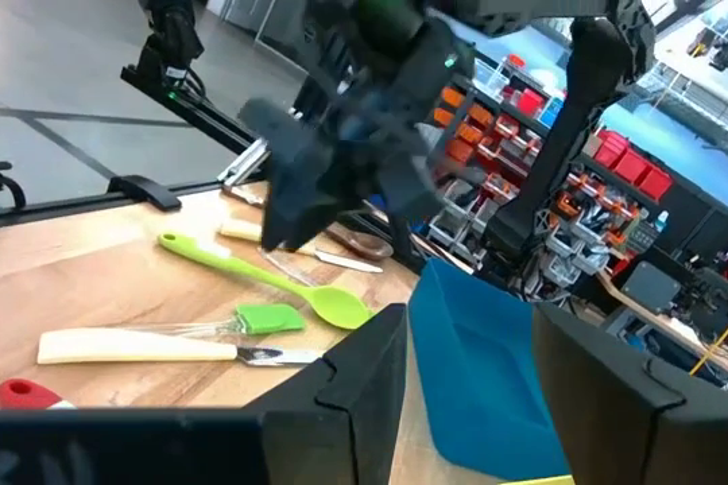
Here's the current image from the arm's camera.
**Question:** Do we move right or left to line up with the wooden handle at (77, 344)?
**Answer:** Left.

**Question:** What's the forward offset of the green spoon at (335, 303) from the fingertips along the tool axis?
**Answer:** About 30.7 cm.

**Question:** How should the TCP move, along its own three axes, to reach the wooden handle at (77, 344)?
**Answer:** 21.5 cm to the left, 8.7 cm down, 12.0 cm forward.

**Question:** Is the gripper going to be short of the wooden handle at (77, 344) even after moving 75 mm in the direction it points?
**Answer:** Yep.

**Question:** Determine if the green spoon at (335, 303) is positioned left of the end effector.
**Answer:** Yep.

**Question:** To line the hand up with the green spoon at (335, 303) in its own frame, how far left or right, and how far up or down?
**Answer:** 10.4 cm to the left, 15.9 cm down.

